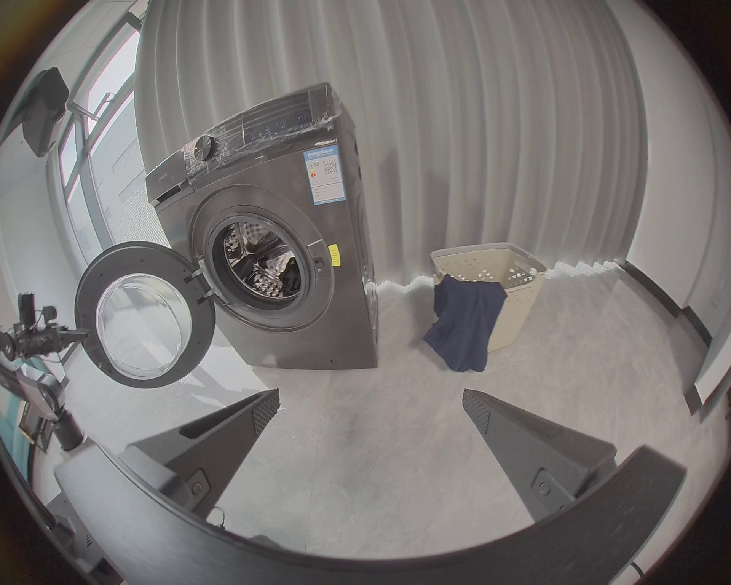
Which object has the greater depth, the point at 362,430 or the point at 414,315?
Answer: The point at 414,315.
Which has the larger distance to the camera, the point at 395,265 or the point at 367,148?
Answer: The point at 395,265.
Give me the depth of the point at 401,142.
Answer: 713 millimeters.
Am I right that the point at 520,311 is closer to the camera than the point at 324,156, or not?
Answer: No.
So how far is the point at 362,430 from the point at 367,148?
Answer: 1120 millimeters.
